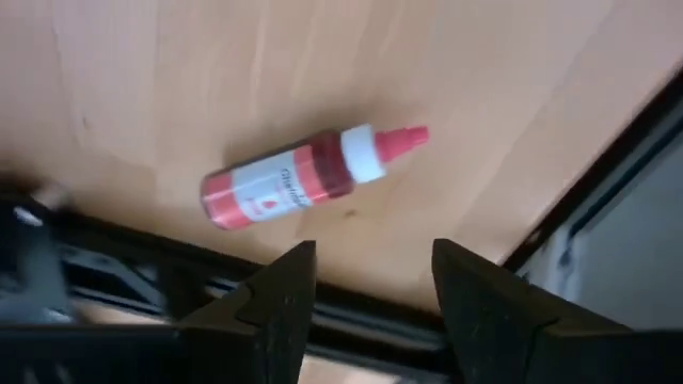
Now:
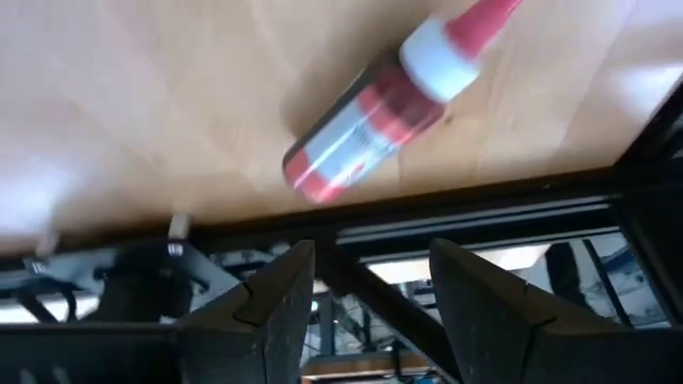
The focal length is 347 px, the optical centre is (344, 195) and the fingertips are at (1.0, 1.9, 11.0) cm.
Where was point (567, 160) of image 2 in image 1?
[417, 299]
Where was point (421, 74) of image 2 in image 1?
[349, 155]
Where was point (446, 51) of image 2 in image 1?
[370, 149]
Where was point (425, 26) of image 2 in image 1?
[362, 127]
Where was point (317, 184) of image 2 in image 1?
[230, 204]
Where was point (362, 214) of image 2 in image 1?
[241, 271]
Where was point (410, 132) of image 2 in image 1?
[323, 193]
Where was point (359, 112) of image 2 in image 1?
[292, 160]
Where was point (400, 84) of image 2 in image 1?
[332, 157]
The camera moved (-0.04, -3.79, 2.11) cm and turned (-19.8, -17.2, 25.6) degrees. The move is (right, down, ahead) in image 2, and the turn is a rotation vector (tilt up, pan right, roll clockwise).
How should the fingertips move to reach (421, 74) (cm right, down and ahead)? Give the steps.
In image 1: (349, 155)
Lens distortion: small
Without the rotation = (349, 155) rotated by (19.8, 17.2, -25.6) degrees = (410, -2)
Shift in y = -2 - 74 = -76 px
Pixels from centre = -2 - 195 = -197 px
Depth = (focal length * move down - pixels from centre * move ahead) / shift = (347 * (-3.79) - (-197) * 2.11) / (-76) = (-1315.13 - (-415.67)) / (-76) = -899.46 / (-76) = 11.8 cm
Right of the camera = (x - centre x) * depth / focal length = (421 - 344) * 11.8 / 347 = 2.6 cm
Down from the camera = (y - centre y) * depth / focal length = (74 - 195) * 11.8 / 347 = -4.1 cm
From the fingertips = (right, down, depth) - fingertips = (2.6, -4.1, 11.8) - (1.0, 1.9, 11.0) = (1.6, -6.0, 0.8) cm
Between the fingers? no
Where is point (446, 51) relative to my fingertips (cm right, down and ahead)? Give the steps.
In image 1: (370, 149)
Lens distortion: small
Without the rotation = (370, 149) rotated by (19.8, 17.2, -25.6) degrees = (430, -23)
Shift in y = -23 - 51 = -74 px
Pixels from centre = -23 - 195 = -218 px
Depth = (focal length * move down - pixels from centre * move ahead) / shift = (347 * (-3.79) - (-218) * 2.11) / (-74) = (-1315.13 - (-459.98)) / (-74) = -855.15 / (-74) = 11.6 cm
Right of the camera = (x - centre x) * depth / focal length = (446 - 344) * 11.6 / 347 = 3.4 cm
Down from the camera = (y - centre y) * depth / focal length = (51 - 195) * 11.6 / 347 = -4.8 cm
From the fingertips = (right, down, depth) - fingertips = (3.4, -4.8, 11.6) - (1.0, 1.9, 11.0) = (2.4, -6.7, 0.6) cm
Between the fingers? no
